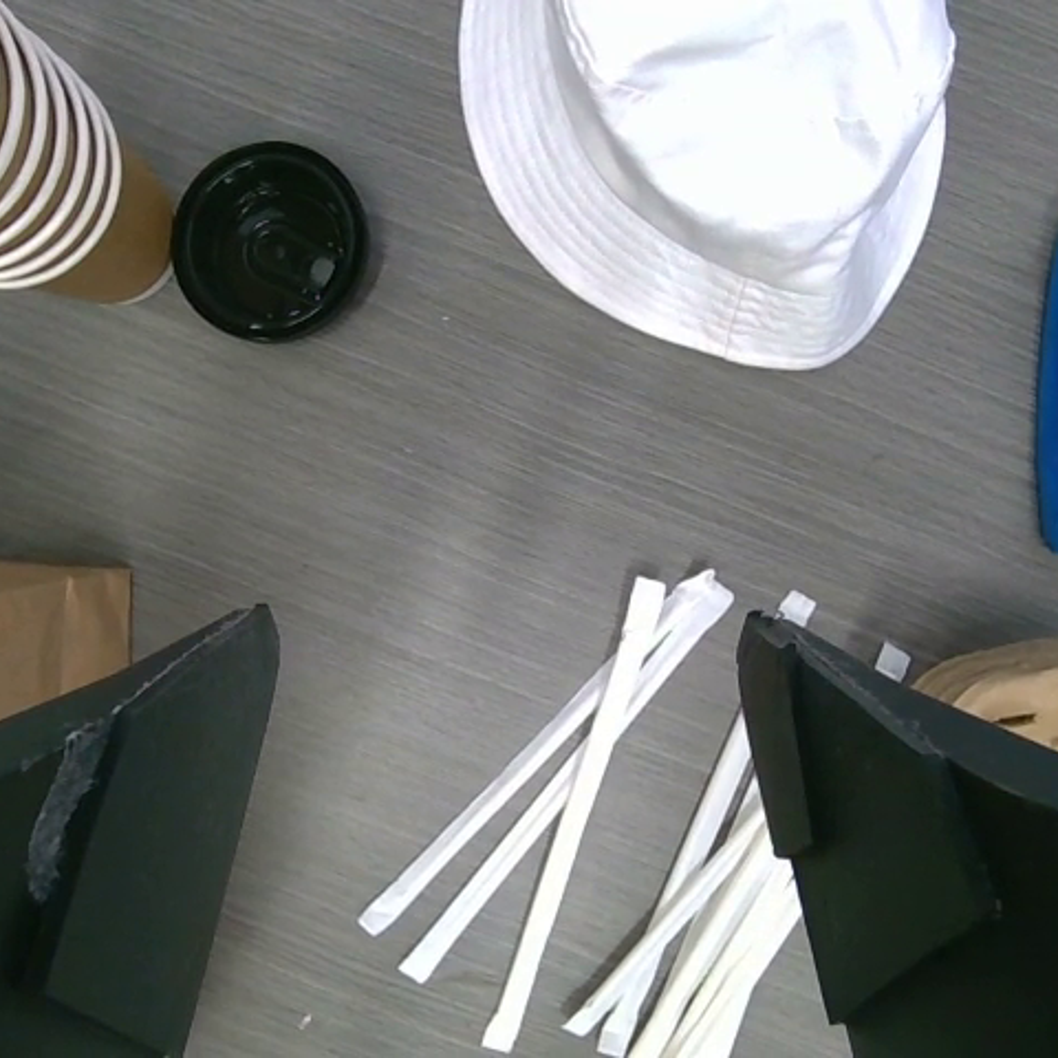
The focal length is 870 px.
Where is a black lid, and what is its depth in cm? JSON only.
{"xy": [270, 221], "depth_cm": 40.0}
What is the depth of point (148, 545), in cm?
41.1
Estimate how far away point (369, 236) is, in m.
0.406
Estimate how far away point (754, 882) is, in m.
0.403
